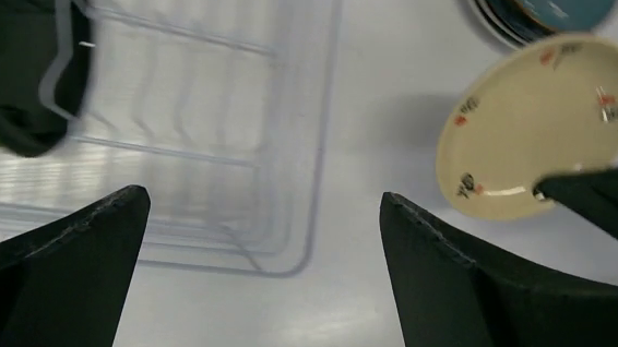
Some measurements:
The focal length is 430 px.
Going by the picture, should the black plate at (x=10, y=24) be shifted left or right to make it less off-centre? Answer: right
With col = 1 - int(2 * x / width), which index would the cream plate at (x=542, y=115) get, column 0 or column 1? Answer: column 0
